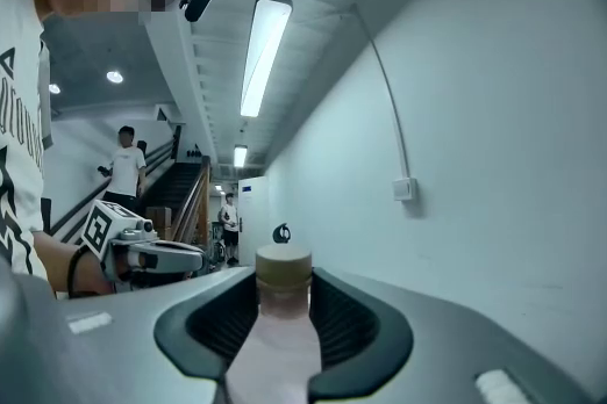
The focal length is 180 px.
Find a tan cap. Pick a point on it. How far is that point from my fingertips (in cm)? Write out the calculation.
Where the fingertips would meet: pixel (275, 267), depth ~ 10.7 cm
Tan cap: pixel (284, 265), depth ~ 8.7 cm
Ahead = object depth - fingertip depth = 8.7 - 10.7 = -2.0 cm
Right of the fingertips ~ 0.6 cm
Down from the fingertips ~ -1.1 cm
Straight-line distance = sqrt(ahead**2 + right**2 + down**2) = sqrt((-2.0)**2 + 0.6**2 + (-1.1)**2) = 2.4 cm
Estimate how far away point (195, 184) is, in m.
2.468
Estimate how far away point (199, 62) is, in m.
1.386
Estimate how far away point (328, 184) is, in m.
1.330
